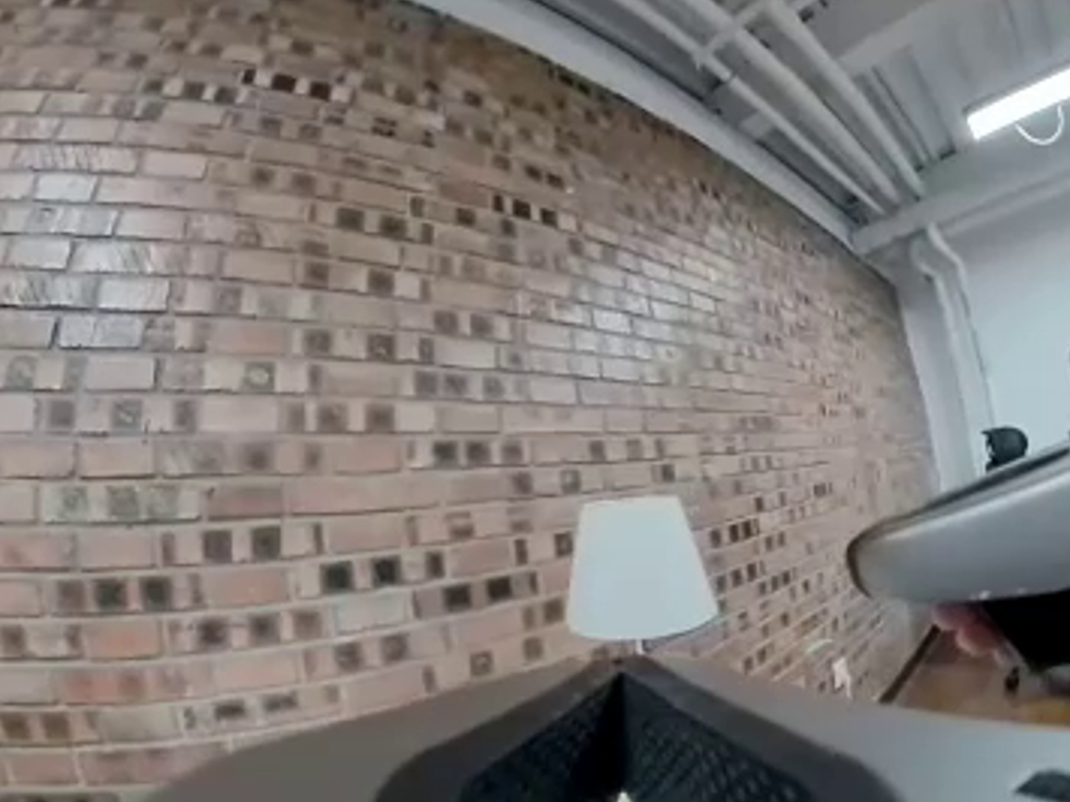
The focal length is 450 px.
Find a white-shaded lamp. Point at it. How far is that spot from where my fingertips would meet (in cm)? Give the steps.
Where the fingertips would meet: pixel (622, 643), depth: about 11.0 cm
White-shaded lamp: pixel (637, 574), depth: about 54.0 cm
Forward = object depth - fingertip depth = 54.0 - 11.0 = 43.0 cm
Right of the fingertips: about 4.8 cm
Down from the fingertips: about 11.8 cm
Total distance = sqrt(forward^2 + right^2 + down^2) = sqrt(43.0^2 + 4.8^2 + 11.8^2) = 44.8 cm
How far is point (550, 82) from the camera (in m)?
1.027
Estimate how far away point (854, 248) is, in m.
2.281
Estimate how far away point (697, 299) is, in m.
1.226
